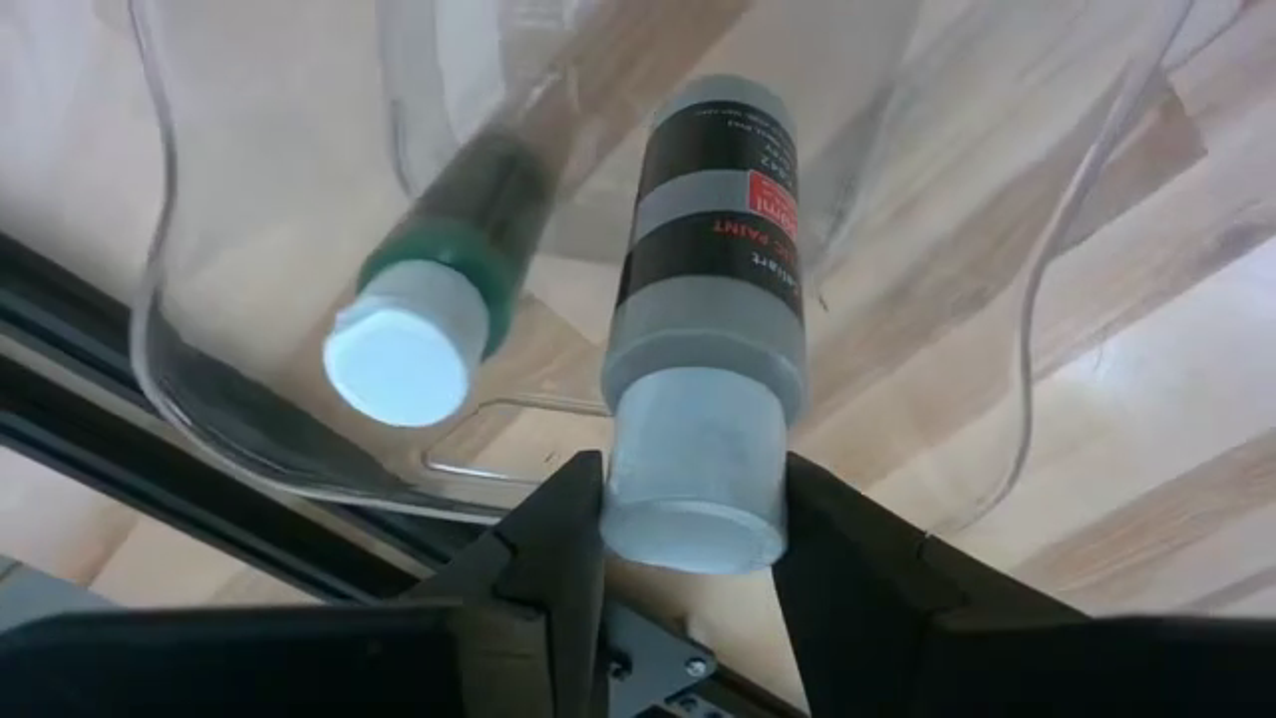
The width across the grey paint bottle works out to 3.1 cm.
In camera coordinates, the grey paint bottle has a depth of 9.5 cm.
